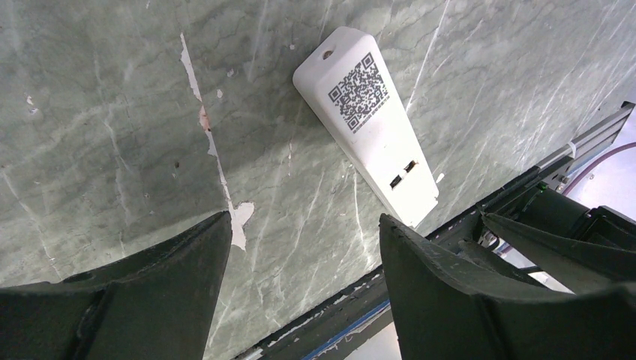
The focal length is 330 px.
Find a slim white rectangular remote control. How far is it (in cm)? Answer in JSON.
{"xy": [343, 82], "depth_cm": 13.4}
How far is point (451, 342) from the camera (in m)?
0.07
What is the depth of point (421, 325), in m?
0.09
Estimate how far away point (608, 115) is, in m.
0.47
